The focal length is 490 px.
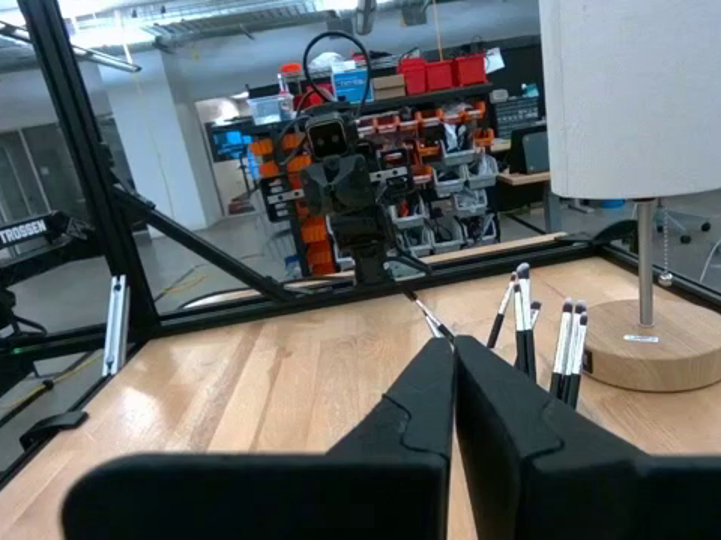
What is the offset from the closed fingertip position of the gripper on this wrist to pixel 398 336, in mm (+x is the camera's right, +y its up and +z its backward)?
(29, -64, -493)

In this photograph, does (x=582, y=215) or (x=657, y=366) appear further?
(x=582, y=215)

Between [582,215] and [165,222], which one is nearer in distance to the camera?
[165,222]

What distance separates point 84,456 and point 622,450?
540 mm

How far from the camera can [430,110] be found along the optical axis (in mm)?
2124

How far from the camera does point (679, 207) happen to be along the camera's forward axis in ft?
10.926

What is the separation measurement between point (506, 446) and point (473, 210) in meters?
2.187

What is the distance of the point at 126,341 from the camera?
29.31 inches

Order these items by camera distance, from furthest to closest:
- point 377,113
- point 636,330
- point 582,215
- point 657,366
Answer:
point 582,215 > point 377,113 > point 636,330 > point 657,366

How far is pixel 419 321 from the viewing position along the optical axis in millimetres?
633

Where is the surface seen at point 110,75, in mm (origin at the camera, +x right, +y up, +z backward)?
(-2194, 1717, -4440)

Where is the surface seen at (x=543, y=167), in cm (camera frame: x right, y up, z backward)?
(82.8, 46.6, -213.1)

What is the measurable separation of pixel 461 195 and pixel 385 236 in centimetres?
150.6

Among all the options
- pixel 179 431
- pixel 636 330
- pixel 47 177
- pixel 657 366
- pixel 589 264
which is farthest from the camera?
pixel 47 177

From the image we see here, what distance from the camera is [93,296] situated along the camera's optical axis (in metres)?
3.584

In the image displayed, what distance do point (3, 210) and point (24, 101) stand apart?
92.1cm

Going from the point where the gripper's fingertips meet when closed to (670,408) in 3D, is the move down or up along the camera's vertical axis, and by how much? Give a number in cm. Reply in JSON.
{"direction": "down", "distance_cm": 9.3}

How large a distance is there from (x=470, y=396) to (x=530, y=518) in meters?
0.027

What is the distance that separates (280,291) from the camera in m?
0.758

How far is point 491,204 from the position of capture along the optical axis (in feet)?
7.361

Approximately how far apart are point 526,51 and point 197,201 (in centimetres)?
319.4

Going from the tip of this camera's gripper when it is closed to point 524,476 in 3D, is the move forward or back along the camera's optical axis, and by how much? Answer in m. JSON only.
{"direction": "back", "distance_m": 0.051}

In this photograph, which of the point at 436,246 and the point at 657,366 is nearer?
the point at 657,366

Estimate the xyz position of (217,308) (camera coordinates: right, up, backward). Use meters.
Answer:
(-0.227, -0.061, -0.796)

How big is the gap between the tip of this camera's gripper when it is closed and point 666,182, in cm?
31.1

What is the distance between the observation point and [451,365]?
0.280 ft

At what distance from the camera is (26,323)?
814 mm
